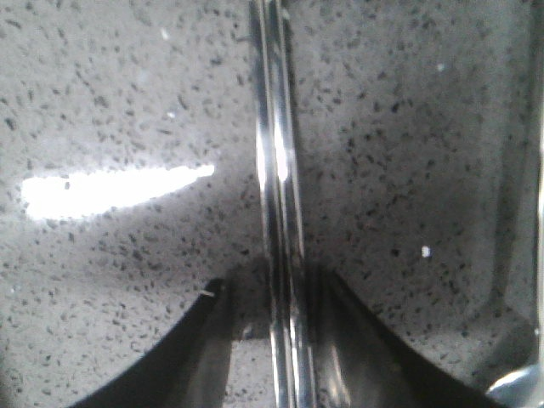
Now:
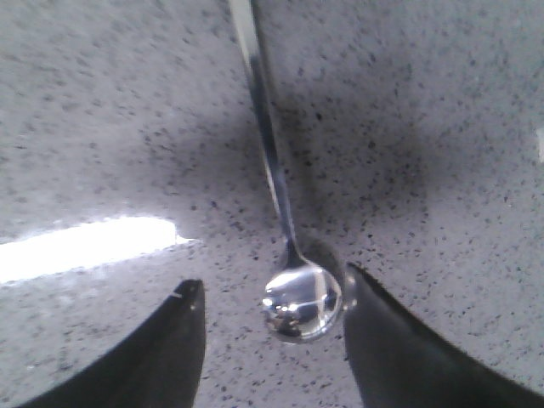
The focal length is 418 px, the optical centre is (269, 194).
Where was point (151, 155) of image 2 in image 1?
[354, 168]
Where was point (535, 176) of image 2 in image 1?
out of view
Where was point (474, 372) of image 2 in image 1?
on the gripper
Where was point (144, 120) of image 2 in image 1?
[355, 114]
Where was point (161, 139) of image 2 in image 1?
[374, 147]
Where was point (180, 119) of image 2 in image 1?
[410, 119]
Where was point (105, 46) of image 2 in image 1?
out of view
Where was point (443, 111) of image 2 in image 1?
out of view
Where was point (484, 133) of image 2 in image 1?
out of view
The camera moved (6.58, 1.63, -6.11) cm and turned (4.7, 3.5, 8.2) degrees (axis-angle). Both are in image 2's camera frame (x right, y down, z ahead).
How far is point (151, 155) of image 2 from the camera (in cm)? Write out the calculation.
In image 1: (354, 168)
Lens distortion: small
Without the rotation = (354, 168) rotated by (-4.7, -3.5, -8.2) degrees = (326, 192)
Parallax in x = 326 − 151 = 175 px
Pixels from centre = 326 − 269 = 57 px
Depth = (focal length × move right − pixels from centre × move ahead) ÷ parallax = (418 × 6.58 − 57 × (-6.11)) ÷ 175 = (2750.44 − (-348.27)) ÷ 175 = 3098.71 ÷ 175 = 17.7 cm
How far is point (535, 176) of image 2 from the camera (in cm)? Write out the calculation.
In image 1: out of view, so can't triangulate
Depth by eye ≈ 20.0 cm
